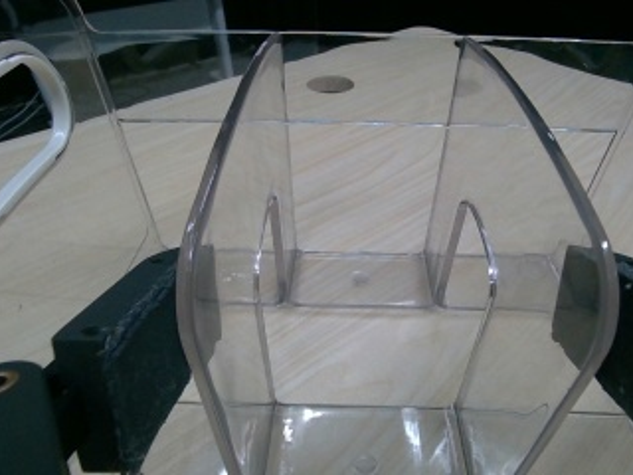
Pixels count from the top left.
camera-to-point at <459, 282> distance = 22.4cm
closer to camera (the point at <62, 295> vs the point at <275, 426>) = The point at <275, 426>
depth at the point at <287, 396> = 19.2cm
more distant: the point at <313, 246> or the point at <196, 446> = The point at <313, 246>
